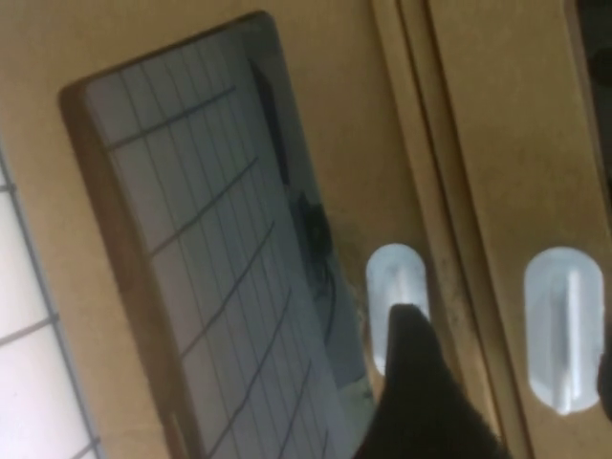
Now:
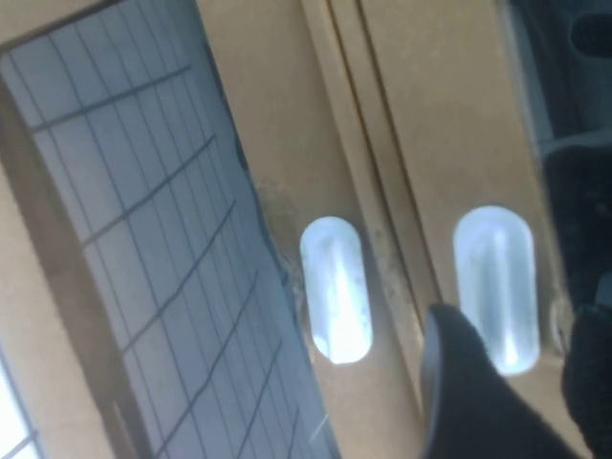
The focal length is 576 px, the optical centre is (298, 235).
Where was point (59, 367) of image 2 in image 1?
[126, 378]
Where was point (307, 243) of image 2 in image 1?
[373, 268]
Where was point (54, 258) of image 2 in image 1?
[127, 274]
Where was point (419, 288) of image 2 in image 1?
[482, 315]
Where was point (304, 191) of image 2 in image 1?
[373, 220]
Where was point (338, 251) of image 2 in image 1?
[403, 276]
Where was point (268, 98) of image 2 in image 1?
[343, 132]
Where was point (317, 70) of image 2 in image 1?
[393, 108]
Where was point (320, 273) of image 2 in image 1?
[386, 297]
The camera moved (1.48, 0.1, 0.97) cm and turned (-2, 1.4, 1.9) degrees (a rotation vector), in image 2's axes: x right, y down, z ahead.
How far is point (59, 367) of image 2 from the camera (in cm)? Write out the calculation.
Match in image 1: (126, 378)
Lens distortion: small
Without the rotation = (126, 378) rotated by (2, -1.4, -1.9) degrees = (117, 364)
Shift in x = 117 - 59 = 58 px
Pixels from centre = 117 - 298 = -181 px
Depth = (focal length * move right - pixels from centre * move ahead) / shift = (576 * 1.48 - (-181) * 0.97) / 58 = (852.48 - (-175.57)) / 58 = 1028.05 / 58 = 17.7 cm
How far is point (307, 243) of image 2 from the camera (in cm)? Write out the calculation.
Match in image 1: (373, 268)
Lens distortion: small
Without the rotation = (373, 268) rotated by (2, -1.4, -1.9) degrees = (359, 246)
Shift in x = 359 - 307 = 52 px
Pixels from centre = 359 - 298 = 61 px
Depth = (focal length * move right - pixels from centre * move ahead) / shift = (576 * 1.48 - 61 * 0.97) / 52 = (852.48 - 59.17) / 52 = 793.31 / 52 = 15.3 cm
